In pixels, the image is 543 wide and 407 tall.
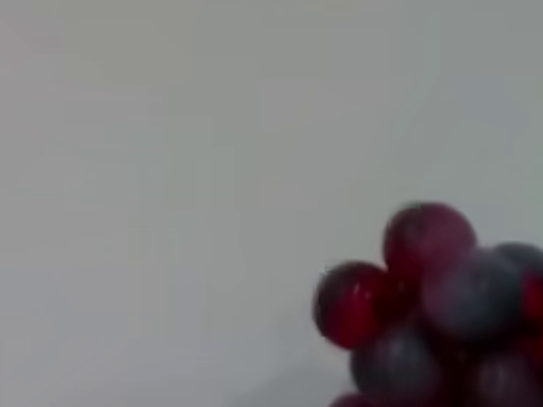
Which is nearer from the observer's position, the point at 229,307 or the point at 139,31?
the point at 229,307

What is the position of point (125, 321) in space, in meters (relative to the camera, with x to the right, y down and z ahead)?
(-0.039, 0.032, 0.322)

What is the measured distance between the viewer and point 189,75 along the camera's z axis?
41.4 cm

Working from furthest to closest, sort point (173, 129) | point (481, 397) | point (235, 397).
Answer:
point (173, 129), point (235, 397), point (481, 397)

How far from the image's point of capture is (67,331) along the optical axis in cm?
32.0

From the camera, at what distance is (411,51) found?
1.360 ft

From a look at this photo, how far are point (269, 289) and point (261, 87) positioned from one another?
0.321 ft

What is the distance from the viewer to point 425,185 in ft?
1.177

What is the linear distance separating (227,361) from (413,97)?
0.415 feet

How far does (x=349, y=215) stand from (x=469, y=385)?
113 mm

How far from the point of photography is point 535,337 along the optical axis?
0.808ft

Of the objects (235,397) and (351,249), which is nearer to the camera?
(235,397)

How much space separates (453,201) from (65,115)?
13.2cm

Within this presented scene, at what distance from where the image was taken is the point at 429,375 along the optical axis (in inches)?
9.66

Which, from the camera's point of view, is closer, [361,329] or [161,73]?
[361,329]

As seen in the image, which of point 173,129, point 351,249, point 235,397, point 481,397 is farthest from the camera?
point 173,129

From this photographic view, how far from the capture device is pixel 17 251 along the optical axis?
0.347 metres

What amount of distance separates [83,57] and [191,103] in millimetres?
53

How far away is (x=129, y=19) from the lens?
0.446 metres

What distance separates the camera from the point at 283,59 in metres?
0.417

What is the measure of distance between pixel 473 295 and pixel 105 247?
0.136m

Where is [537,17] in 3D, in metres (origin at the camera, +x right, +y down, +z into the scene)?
(0.090, -0.063, 0.424)

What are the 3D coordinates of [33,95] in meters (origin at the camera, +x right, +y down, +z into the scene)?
(-0.082, -0.037, 0.411)
